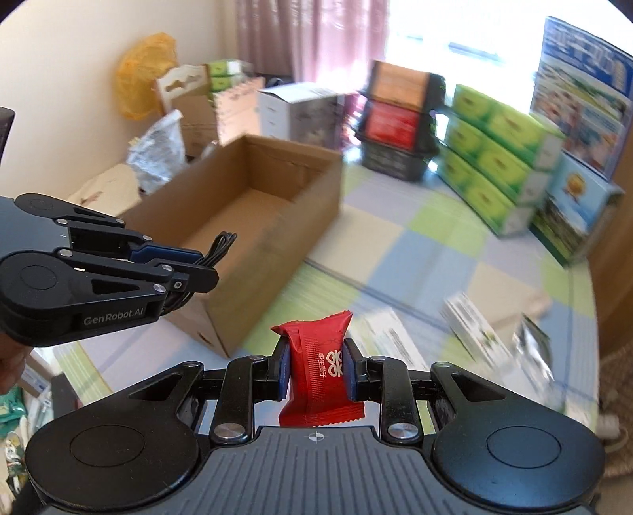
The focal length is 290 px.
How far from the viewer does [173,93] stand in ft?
3.766

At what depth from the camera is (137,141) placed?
0.943m

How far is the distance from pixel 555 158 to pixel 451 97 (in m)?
0.260

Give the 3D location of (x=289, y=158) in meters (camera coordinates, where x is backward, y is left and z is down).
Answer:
(-0.494, 0.045, -0.204)

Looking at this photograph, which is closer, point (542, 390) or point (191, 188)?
point (542, 390)

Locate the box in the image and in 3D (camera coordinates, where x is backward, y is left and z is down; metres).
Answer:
(253, 222), at (-0.523, 0.110, -0.094)

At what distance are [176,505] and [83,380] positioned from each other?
1.357 ft

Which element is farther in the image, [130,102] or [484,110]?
[130,102]

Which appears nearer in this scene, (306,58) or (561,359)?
(561,359)

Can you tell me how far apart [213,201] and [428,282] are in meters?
0.397

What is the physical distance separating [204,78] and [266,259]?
148.2cm

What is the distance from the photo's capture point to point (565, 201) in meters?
0.418

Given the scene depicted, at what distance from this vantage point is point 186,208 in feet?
1.500

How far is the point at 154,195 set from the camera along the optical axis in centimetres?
38.5

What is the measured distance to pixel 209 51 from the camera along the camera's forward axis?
1476 millimetres

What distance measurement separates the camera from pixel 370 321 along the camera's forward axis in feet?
1.194

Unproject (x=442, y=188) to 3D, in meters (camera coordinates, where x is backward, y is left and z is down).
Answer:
(-0.625, -0.296, -0.201)

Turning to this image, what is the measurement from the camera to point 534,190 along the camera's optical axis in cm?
43.1
